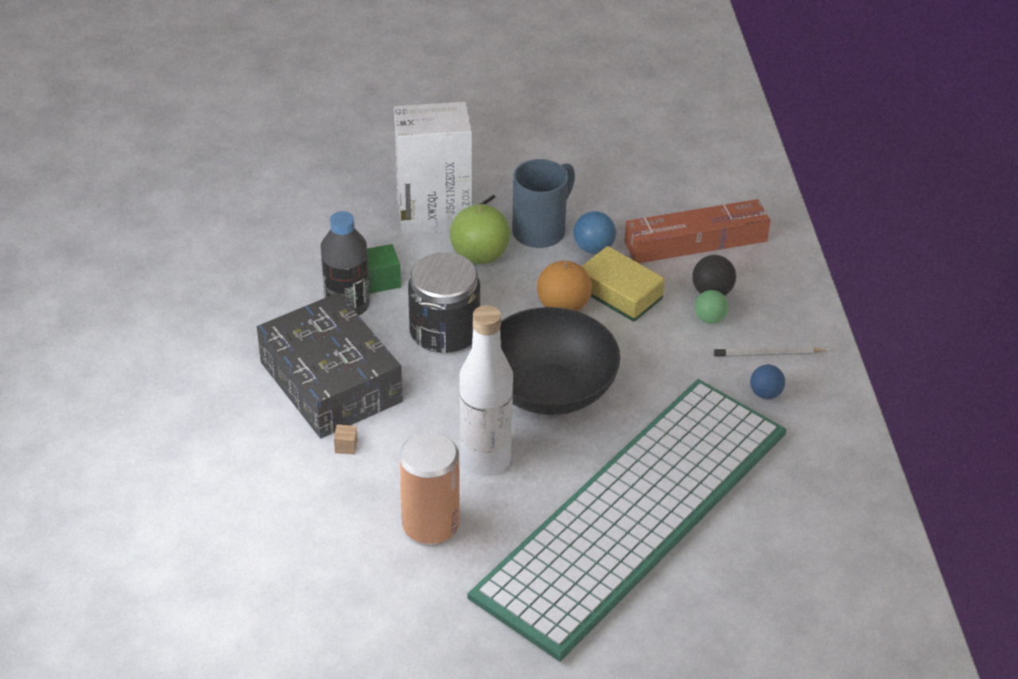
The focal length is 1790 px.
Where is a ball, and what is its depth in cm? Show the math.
Pixel: (714, 274)
Opposite edges: (693, 273), (736, 276)
Size in the image = √((736 − 693)² + (276 − 273)²) = 43 px
True size ≈ 5.5 cm
Distance = focal length × true size ÷ size in the image = 1790 × 5.5 ÷ 43 = 229.0 cm
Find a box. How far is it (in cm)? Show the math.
Pixel: (697, 230)
Opposite edges: (624, 243), (769, 219)
Size in the image = √((769 − 624)² + (243 − 219)²) = 147 px
True size ≈ 19.5 cm
Distance = focal length × true size ÷ size in the image = 1790 × 19.5 ÷ 147 = 237.4 cm
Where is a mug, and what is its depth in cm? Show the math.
Pixel: (541, 202)
Opposite edges: (542, 247), (544, 159)
Size in the image = √((544 − 542)² + (247 − 159)²) = 88 px
True size ≈ 11.7 cm
Distance = focal length × true size ÷ size in the image = 1790 × 11.7 ÷ 88 = 238.0 cm
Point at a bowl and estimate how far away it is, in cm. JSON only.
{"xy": [558, 359], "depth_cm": 222.5}
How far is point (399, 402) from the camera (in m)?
2.172
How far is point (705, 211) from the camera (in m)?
2.384
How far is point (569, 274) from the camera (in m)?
2.252
